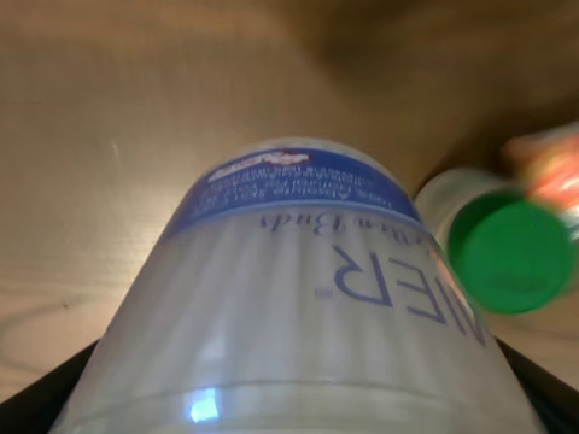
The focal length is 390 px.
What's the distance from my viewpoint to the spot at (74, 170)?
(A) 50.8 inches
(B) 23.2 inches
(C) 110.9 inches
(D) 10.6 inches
D
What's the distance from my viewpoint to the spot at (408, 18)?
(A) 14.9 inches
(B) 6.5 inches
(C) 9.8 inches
C
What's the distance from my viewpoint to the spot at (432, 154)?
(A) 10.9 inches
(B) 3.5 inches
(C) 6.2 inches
A
